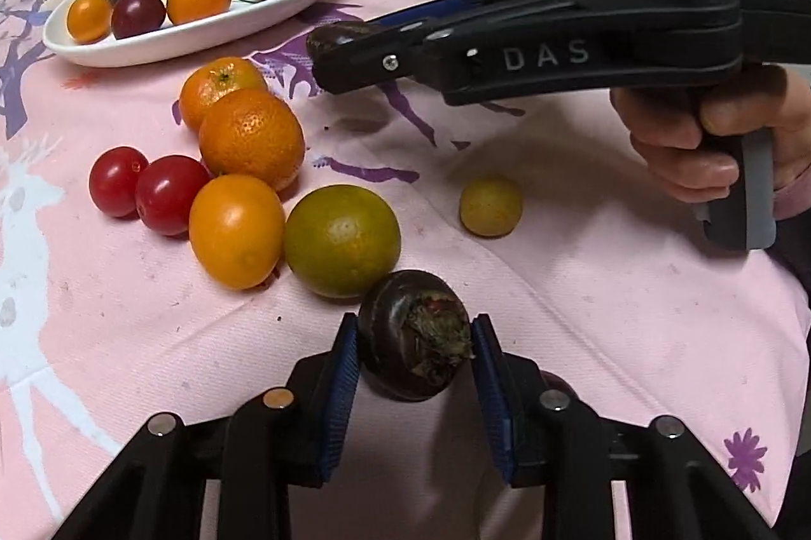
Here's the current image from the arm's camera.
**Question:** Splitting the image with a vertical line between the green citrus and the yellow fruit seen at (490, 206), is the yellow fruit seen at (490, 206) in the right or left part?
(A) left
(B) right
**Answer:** (B)

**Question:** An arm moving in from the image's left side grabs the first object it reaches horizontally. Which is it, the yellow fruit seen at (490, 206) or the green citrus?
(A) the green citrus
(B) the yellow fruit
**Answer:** (A)

